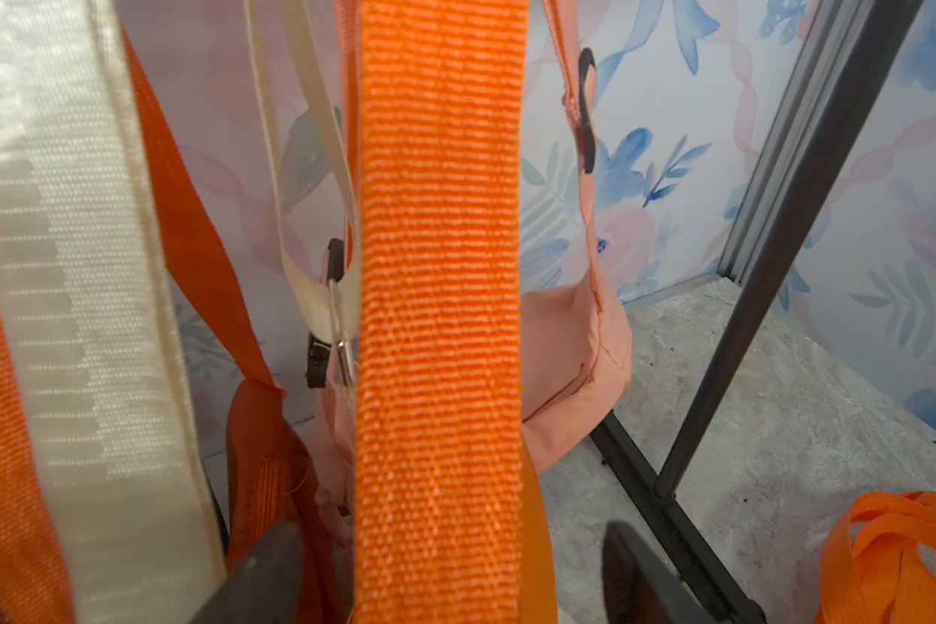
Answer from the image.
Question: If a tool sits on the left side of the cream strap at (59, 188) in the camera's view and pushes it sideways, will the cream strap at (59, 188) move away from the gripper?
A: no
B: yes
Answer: A

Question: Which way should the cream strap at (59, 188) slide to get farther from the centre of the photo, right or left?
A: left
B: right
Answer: A

